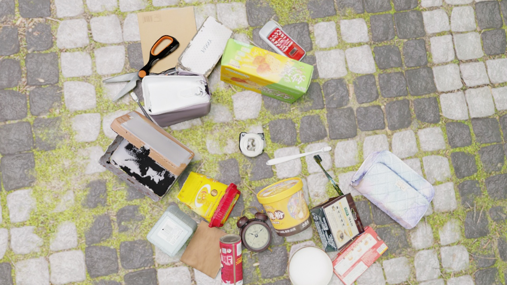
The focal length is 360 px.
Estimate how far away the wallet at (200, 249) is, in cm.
91.7
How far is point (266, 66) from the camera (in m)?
0.864
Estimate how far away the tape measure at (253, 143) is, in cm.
94.4
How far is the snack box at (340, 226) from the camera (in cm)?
92.2
